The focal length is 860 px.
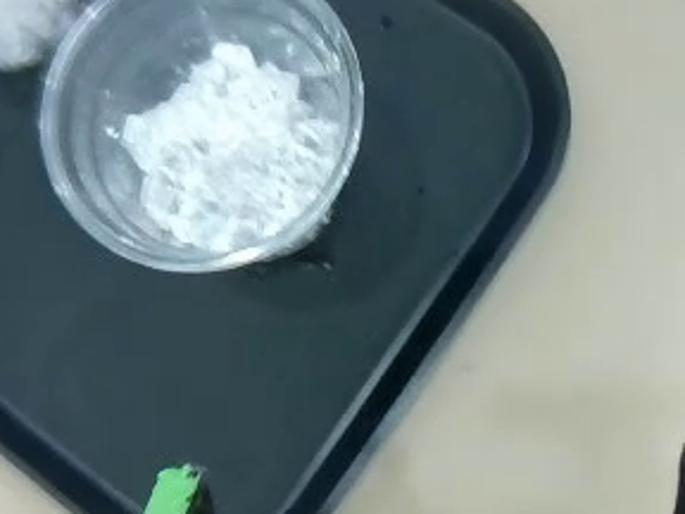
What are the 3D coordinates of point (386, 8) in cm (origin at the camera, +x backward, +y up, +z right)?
(-34.2, 10.3, 1.8)

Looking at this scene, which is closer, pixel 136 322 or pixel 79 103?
pixel 79 103

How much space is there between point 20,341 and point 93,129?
0.420 ft

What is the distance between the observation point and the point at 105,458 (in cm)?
32.9

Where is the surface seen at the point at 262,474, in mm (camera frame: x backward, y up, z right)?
(-324, -85, -31)

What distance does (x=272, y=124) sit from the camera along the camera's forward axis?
276mm

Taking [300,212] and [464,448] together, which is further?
[464,448]

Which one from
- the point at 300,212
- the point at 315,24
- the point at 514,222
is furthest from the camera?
the point at 514,222

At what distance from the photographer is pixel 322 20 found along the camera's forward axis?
0.23 meters

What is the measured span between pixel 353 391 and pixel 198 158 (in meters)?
0.11

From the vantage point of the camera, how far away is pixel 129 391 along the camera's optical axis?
13.04 inches

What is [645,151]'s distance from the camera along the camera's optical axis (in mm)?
330

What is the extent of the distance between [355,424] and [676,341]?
0.13 meters

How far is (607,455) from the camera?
31.7 cm

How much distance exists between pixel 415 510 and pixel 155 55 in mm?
194

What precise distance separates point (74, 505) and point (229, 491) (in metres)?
0.06

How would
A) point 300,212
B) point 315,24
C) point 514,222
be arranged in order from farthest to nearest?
point 514,222 → point 300,212 → point 315,24

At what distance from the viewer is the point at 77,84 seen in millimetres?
240

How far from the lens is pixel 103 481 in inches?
12.90

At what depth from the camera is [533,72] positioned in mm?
330

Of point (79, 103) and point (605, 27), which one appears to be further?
point (605, 27)

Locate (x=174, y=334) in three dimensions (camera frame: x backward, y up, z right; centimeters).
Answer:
(-33.3, -3.1, -6.7)

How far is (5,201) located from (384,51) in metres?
0.17
